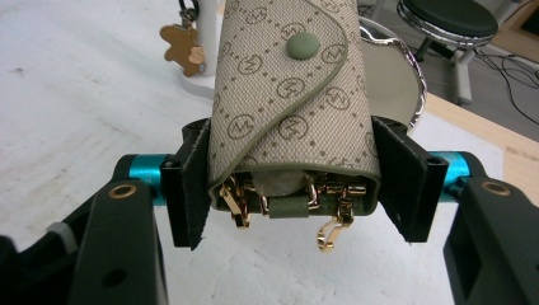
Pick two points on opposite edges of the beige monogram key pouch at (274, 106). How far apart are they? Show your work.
Physical size ≈ 5.5 cm
Endpoints: (214, 106), (368, 106)
Size in the image = 368 − 214 = 154 px
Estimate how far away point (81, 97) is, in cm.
27.4
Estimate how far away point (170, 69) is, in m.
0.32
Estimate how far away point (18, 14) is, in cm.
33.8
